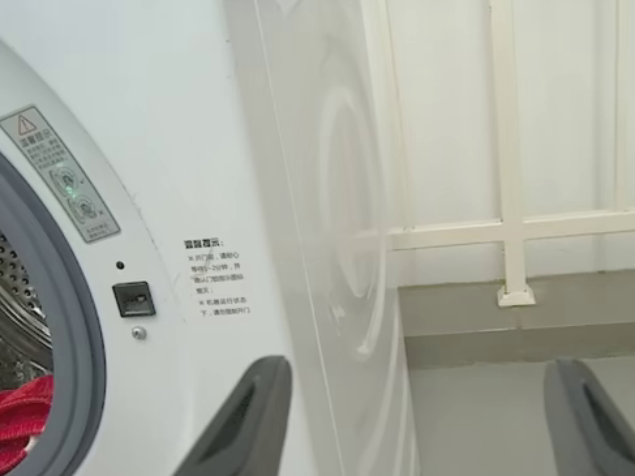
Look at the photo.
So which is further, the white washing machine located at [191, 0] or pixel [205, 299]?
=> pixel [205, 299]
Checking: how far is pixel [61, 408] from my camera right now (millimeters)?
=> 432 mm
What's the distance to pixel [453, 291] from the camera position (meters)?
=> 1.216 m
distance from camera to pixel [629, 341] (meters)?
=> 1.009 m
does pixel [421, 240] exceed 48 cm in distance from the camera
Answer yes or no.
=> yes
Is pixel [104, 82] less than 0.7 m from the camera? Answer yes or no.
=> yes
